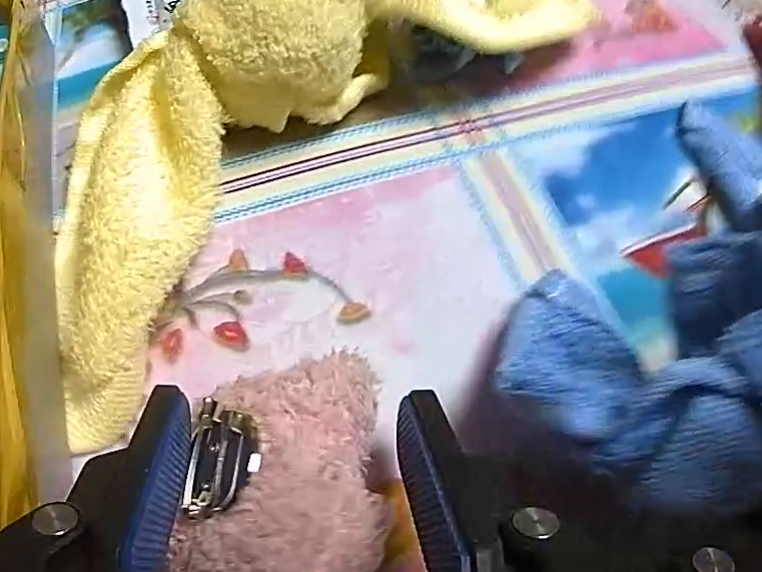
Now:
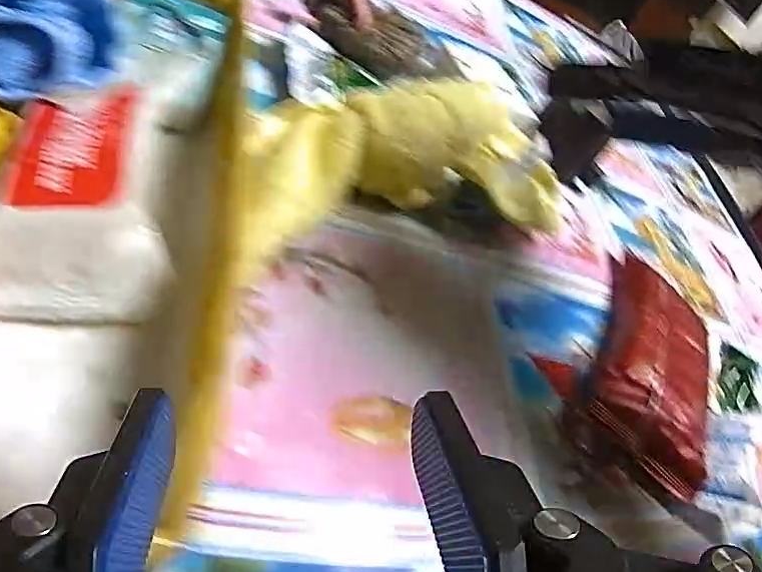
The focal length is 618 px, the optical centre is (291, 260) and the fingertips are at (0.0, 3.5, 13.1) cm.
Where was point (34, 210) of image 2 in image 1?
out of view
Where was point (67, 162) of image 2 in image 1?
out of view
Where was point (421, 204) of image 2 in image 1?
[359, 99]
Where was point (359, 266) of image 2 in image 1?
[293, 259]
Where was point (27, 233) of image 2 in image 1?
out of view
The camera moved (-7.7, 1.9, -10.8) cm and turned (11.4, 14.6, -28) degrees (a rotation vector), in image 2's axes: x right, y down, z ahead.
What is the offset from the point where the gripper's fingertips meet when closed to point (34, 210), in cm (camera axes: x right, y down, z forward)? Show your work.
In image 1: out of view, so can't triangulate
Estimated depth ≈ 17.5 cm
Right of the camera ≈ -7.7 cm
Down from the camera ≈ -1.5 cm
From the fingertips = (right, down, depth) − fingertips = (-7.7, -1.5, 17.5) − (0.0, 3.5, 13.1) = (-7.7, -5.0, 4.4) cm
If I closed now, would that point be between the fingertips? no
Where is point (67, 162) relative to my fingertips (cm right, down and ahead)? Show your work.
In image 1: out of view, so can't triangulate
Estimated depth ≈ 18.7 cm
Right of the camera ≈ -7.1 cm
Down from the camera ≈ -3.1 cm
From the fingertips = (right, down, depth) − fingertips = (-7.1, -3.1, 18.7) − (0.0, 3.5, 13.1) = (-7.1, -6.6, 5.6) cm
If I closed now, would that point be between the fingertips? no
